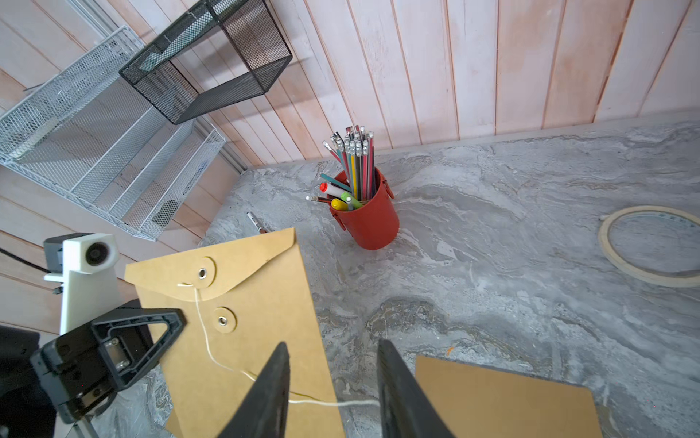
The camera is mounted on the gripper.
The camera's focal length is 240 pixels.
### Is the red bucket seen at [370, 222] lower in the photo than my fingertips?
No.

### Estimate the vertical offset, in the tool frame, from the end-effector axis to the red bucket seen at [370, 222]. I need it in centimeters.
Down by 9.7 centimeters.

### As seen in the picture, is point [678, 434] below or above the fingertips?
Below.

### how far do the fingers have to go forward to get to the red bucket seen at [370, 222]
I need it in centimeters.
28.6 centimeters.

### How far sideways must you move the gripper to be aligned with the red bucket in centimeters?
Right by 5.3 centimeters.

